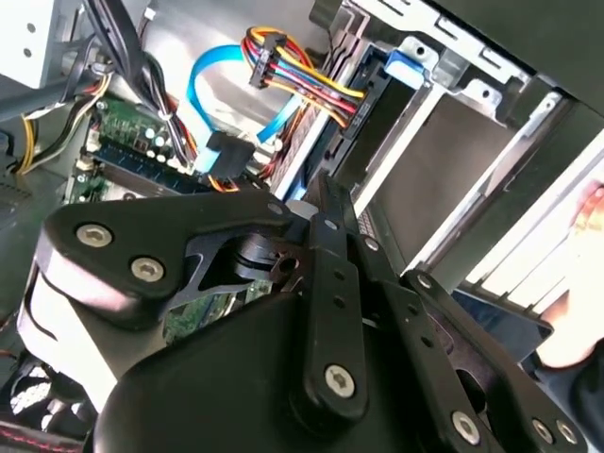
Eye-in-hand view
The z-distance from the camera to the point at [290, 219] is 117 millimetres.
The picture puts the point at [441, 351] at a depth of 84 millimetres.
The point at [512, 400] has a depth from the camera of 85 millimetres.
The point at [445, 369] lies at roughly 78 millimetres from the camera.
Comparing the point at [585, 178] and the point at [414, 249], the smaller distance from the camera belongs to the point at [414, 249].
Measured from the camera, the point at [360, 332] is 78 millimetres away.
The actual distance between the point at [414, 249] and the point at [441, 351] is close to 165 millimetres.
